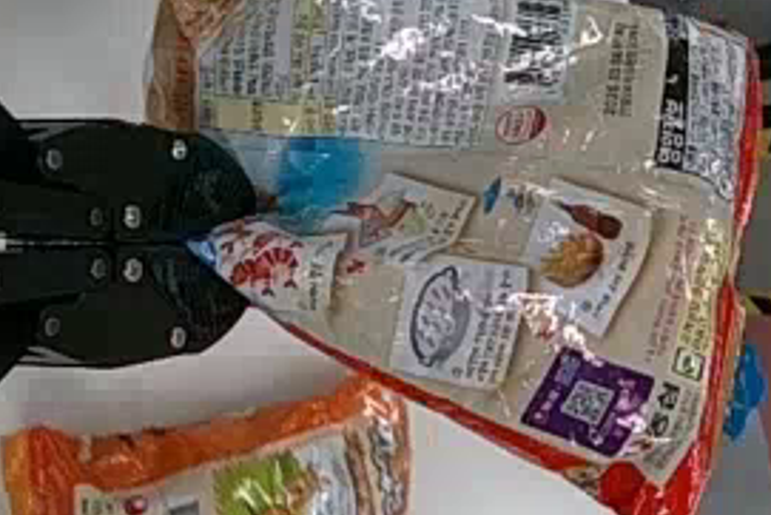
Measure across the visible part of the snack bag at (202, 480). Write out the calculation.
Physical size ~ 21.7 cm
Endpoints: (7, 480), (408, 480)
Apparent size = 408 - 7 = 401 px
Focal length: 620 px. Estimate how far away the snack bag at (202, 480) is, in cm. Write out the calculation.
Depth = focal length * physical size / apparent size = 620 * 21.7 / 401 = 33.6 cm
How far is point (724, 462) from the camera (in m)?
2.324
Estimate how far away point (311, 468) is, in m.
0.343
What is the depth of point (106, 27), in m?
0.286
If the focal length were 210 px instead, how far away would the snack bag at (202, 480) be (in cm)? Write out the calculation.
Depth = focal length * physical size / apparent size = 210 * 21.7 / 401 = 11.4 cm
